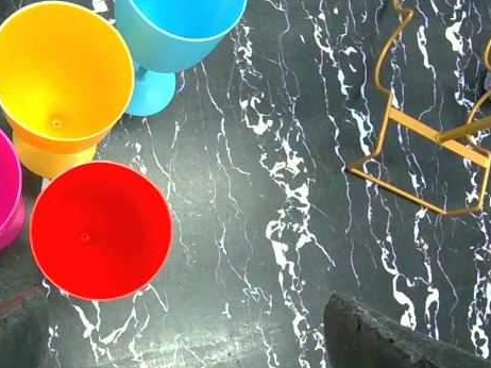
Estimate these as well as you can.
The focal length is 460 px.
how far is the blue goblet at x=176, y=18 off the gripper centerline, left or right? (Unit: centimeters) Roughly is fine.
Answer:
1cm left to line up with the blue goblet at x=176, y=18.
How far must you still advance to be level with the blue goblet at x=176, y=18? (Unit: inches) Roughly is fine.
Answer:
11in from the fingertips.
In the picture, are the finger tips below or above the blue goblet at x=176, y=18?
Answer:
In the picture, the finger tips are below the blue goblet at x=176, y=18.
